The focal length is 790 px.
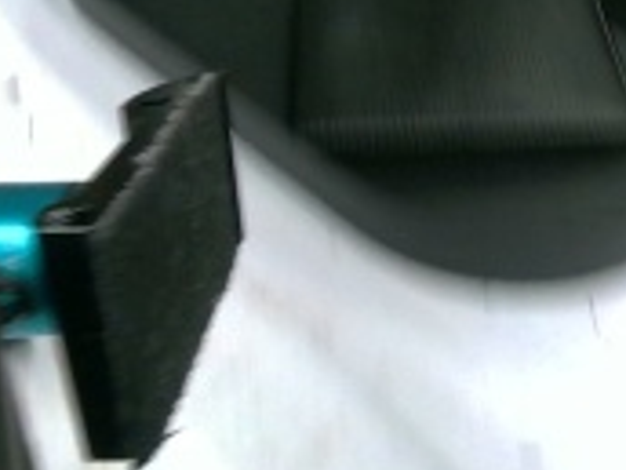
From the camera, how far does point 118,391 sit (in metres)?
0.079

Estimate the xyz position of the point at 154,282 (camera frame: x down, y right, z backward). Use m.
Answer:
(0.005, -0.016, -0.087)

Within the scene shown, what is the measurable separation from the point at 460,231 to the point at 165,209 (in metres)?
0.130

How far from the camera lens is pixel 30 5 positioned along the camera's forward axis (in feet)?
1.089

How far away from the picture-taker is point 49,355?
0.775 feet

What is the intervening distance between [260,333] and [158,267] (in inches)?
5.71

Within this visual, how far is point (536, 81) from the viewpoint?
25.0cm

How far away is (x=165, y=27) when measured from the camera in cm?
31.1

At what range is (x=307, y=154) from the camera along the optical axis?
0.757 feet

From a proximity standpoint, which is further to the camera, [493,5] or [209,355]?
[493,5]

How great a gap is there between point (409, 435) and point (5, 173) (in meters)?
0.162

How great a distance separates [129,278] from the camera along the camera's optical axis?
80mm

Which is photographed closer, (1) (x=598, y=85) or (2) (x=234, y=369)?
(2) (x=234, y=369)

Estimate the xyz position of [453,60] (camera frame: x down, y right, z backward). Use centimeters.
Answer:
(-5.9, 4.7, -26.0)

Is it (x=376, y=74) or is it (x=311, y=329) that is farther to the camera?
(x=376, y=74)

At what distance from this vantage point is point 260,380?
22.2cm

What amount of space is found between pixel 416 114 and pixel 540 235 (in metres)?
0.063
